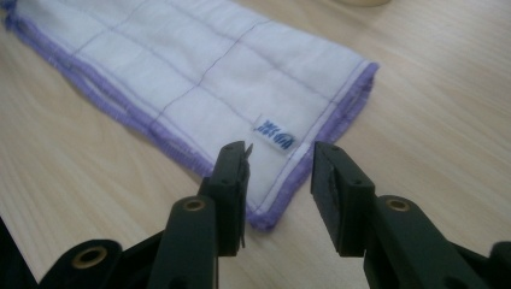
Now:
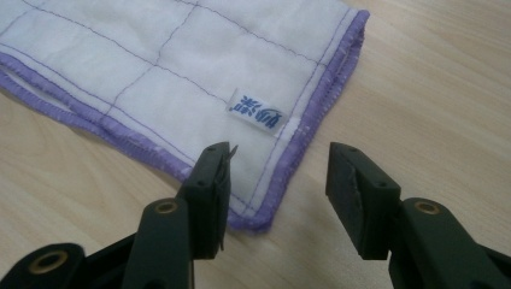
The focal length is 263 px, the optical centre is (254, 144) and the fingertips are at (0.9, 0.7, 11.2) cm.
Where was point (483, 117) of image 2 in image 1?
[469, 164]
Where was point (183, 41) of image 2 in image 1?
[223, 69]
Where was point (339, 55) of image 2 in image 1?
[349, 97]
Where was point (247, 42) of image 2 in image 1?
[275, 77]
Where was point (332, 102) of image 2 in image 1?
[338, 135]
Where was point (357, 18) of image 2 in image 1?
[368, 68]
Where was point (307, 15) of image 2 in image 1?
[327, 61]
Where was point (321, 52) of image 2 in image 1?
[334, 92]
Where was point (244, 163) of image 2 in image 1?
[260, 174]
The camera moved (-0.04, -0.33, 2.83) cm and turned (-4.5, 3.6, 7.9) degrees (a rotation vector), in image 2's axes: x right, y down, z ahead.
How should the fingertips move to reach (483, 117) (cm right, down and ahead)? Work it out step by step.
Same point in image 1: (469, 164)
Lens distortion: small
With the camera's turn undone = (469, 164) rotated by (4.5, -3.6, -7.9) degrees = (442, 116)
Parallax in x = 442 − 483 = -41 px
Pixels from centre = 442 − 254 = 188 px
Depth = (focal length × move right − pixels from centre × move ahead) / parallax = (263 × (-0.04) − 188 × 2.83) / (-41) = (-10.52 − 532.04) / (-41) = -542.56 / (-41) = 13.2 cm
Right of the camera = (x − centre x) × depth / focal length = (483 − 254) × 13.2 / 263 = 11.5 cm
Down from the camera = (y − centre y) × depth / focal length = (117 − 144) × 13.2 / 263 = -1.4 cm
From the fingertips = (right, down, depth) − fingertips = (11.5, -1.4, 13.2) − (0.9, 0.7, 11.2) = (10.6, -2.1, 2.0) cm
Would closing now pinch that exact spot? no
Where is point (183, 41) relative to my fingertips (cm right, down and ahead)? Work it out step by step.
Same point in image 1: (223, 69)
Lens distortion: small
With the camera's turn undone = (223, 69) rotated by (4.5, -3.6, -7.9) degrees = (193, 52)
Parallax in y = 52 − 41 = 11 px
Pixels from centre = 52 − 144 = -92 px
Depth = (focal length × move down − pixels from centre × move ahead) / parallax = (263 × (-0.33) − (-92) × 2.83) / 11 = (-86.79 − (-260.36)) / 11 = 173.57 / 11 = 15.8 cm
Right of the camera = (x − centre x) × depth / focal length = (183 − 254) × 15.8 / 263 = -4.3 cm
Down from the camera = (y − centre y) × depth / focal length = (41 − 144) × 15.8 / 263 = -6.2 cm
From the fingertips = (right, down, depth) − fingertips = (-4.3, -6.2, 15.8) − (0.9, 0.7, 11.2) = (-5.2, -6.9, 4.6) cm
Would closing now pinch that exact spot? no
